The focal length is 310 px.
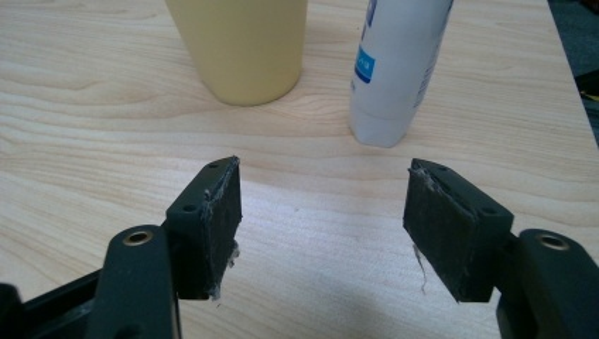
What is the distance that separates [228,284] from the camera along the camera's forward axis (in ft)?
0.448

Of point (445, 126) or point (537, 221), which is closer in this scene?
point (537, 221)

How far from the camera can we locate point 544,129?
7.26 inches

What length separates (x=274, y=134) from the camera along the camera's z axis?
7.36 inches

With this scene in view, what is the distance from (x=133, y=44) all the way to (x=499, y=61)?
286 millimetres

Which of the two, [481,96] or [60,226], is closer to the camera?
[60,226]

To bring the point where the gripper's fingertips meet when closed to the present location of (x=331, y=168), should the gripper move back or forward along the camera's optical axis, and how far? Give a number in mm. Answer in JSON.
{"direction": "forward", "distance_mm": 59}

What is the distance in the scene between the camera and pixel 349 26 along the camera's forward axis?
0.258 m

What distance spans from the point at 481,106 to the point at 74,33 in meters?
0.330

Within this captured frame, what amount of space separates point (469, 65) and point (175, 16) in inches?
7.83

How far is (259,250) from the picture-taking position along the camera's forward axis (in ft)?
0.476

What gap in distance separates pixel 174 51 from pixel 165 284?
23.6 cm

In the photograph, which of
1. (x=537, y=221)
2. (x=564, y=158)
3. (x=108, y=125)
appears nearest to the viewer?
(x=537, y=221)

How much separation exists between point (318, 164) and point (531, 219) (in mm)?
110

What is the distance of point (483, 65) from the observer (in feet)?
0.730

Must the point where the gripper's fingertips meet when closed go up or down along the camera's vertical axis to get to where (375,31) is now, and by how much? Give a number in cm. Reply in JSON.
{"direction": "up", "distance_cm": 6.4}

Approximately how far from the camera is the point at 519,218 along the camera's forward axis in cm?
15.1

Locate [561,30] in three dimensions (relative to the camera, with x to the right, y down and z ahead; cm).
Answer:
(118.0, -62.4, 137.2)

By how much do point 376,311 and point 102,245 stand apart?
132 millimetres

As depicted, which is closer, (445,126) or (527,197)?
(527,197)

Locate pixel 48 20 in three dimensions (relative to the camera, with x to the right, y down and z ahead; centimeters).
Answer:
(-22.9, -13.6, 28.0)

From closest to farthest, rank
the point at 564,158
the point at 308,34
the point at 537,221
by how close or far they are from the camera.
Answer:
the point at 537,221 → the point at 564,158 → the point at 308,34

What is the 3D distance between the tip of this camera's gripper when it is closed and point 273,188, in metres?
0.057

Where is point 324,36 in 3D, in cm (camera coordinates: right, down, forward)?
(2.1, -10.9, 25.0)

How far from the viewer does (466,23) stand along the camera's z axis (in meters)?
0.256

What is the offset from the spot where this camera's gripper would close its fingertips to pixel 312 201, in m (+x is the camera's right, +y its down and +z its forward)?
(-0.002, 0.010, 0.047)

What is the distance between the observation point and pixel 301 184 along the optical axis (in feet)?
0.544
